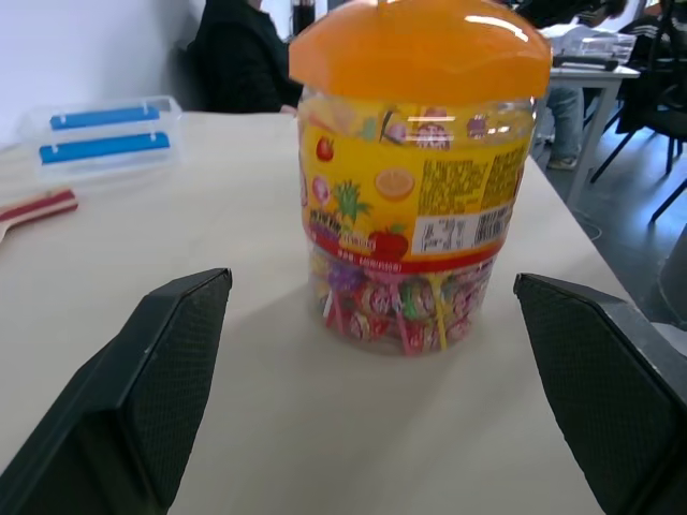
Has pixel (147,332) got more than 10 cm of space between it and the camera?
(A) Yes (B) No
(B) No
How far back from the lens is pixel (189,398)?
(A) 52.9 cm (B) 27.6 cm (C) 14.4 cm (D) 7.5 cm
(D) 7.5 cm
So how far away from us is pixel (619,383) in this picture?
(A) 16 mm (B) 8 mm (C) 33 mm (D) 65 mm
(D) 65 mm
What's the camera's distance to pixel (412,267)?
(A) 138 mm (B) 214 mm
(B) 214 mm
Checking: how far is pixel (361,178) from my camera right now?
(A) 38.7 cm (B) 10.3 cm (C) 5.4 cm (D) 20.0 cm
(D) 20.0 cm
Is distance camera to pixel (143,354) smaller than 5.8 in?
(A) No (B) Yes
(B) Yes
